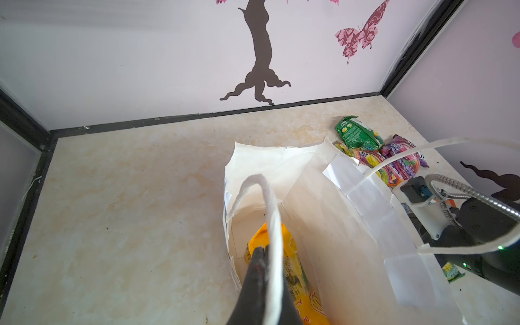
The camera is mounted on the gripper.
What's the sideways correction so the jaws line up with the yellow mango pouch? 7.2 cm to the right
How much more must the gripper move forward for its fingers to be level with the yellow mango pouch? 9.3 cm
